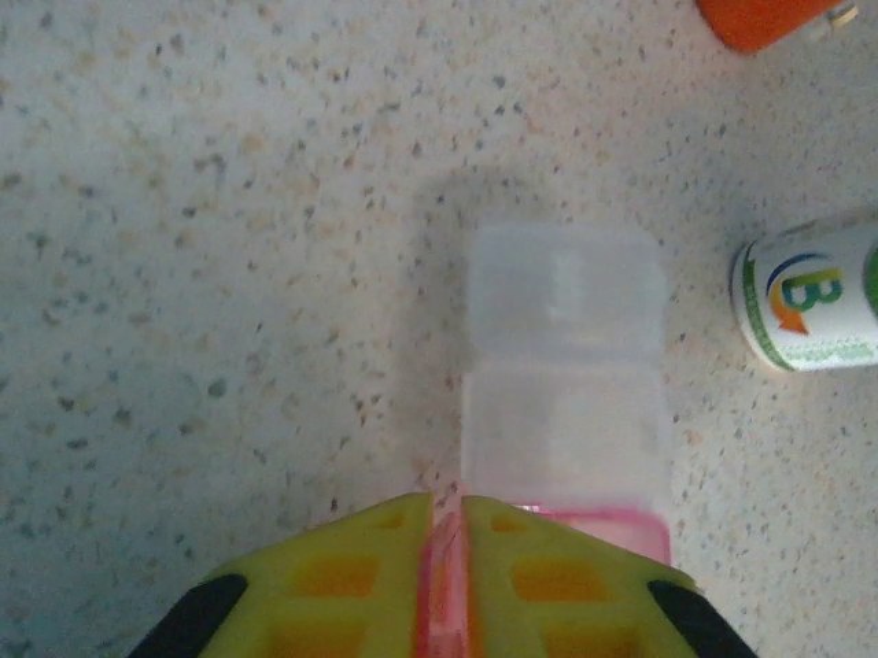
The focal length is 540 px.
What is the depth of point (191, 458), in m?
0.093
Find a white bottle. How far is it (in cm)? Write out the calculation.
Location: (810, 310)
Edges: (803, 228), (803, 370)
Apparent size = 370 - 228 = 142 px
Real size ~ 4.8 cm
Depth = focal length * real size / apparent size = 540 * 4.8 / 142 = 18.3 cm
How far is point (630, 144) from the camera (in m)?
0.173
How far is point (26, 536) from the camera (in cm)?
8.0
